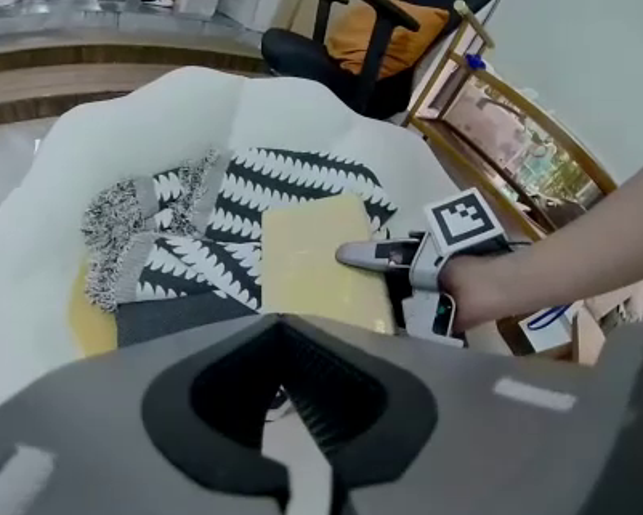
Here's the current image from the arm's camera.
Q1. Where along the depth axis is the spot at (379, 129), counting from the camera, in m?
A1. around 0.479 metres

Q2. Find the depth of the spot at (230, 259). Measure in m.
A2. around 0.352 metres

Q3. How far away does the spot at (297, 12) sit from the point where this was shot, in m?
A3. around 1.024 metres

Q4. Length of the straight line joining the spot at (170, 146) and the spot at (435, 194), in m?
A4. around 0.524 metres

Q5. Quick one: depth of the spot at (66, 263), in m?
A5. around 0.241 metres

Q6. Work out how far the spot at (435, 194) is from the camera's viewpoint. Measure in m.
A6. around 0.478 metres

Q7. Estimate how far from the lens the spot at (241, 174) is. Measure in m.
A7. around 0.395 metres

